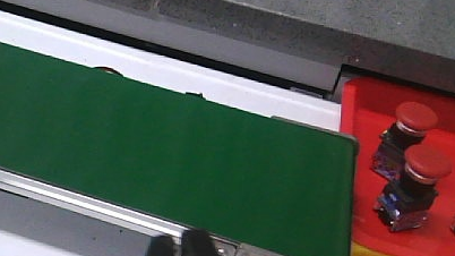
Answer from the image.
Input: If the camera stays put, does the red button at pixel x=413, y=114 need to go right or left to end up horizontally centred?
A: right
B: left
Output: B
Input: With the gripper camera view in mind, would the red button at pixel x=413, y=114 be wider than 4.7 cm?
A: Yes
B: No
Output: B
